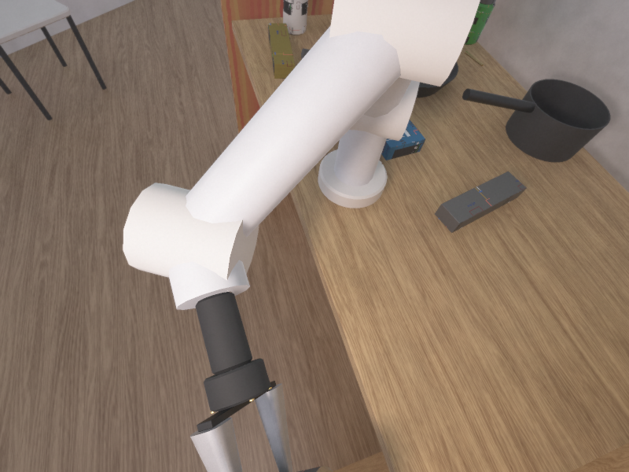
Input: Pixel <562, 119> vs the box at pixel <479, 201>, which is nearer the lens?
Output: The box at pixel <479, 201>.
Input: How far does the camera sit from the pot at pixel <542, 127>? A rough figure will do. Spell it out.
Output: Seventy centimetres.
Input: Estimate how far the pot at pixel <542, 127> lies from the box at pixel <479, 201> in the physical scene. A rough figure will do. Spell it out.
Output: Twenty-five centimetres.
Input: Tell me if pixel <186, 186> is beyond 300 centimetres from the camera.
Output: No.
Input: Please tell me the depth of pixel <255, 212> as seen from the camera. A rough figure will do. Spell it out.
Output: Thirty-three centimetres.
